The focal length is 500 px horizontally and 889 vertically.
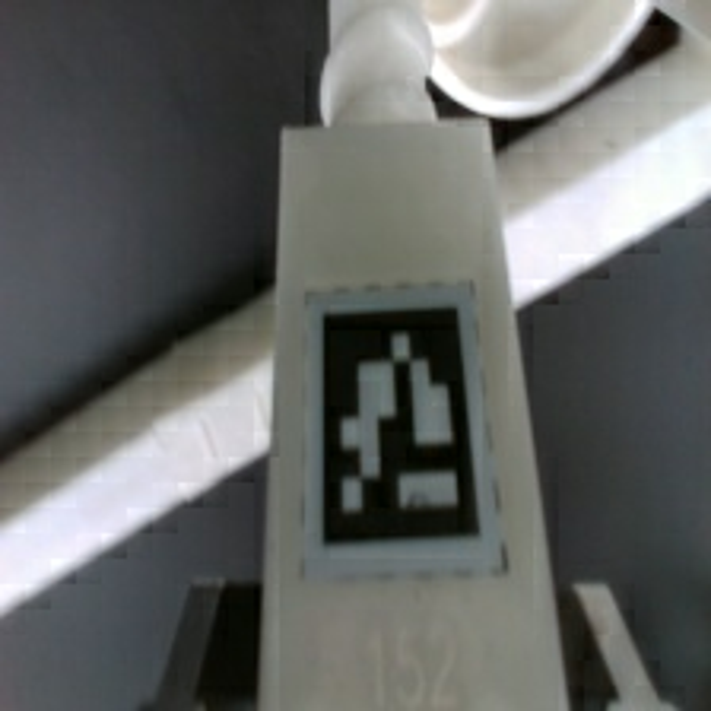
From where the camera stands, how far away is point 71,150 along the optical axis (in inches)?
6.87

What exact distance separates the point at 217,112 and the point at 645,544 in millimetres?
249

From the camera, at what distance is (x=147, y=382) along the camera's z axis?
19.5 cm

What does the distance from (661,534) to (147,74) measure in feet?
0.908

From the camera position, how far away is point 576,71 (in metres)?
0.155

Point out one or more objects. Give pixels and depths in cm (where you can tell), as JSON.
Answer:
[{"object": "round seat", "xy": [525, 46], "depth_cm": 17.2}, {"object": "rail", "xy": [144, 461], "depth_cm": 18.1}, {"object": "leg", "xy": [398, 318]}]

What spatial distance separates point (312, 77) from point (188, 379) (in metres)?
0.077

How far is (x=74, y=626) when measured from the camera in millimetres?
244

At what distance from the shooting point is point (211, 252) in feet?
0.630

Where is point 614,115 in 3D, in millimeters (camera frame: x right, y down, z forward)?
(88, -46, 176)

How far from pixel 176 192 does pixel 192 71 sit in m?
0.026

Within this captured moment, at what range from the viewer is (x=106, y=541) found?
190 millimetres

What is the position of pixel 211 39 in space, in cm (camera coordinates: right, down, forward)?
(-5.0, -5.8, 16.8)

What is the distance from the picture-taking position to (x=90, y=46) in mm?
165

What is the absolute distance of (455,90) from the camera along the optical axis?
156 millimetres

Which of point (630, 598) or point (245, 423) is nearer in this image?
point (245, 423)

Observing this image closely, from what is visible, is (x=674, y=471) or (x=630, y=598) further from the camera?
(x=630, y=598)

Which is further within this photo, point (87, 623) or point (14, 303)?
point (87, 623)
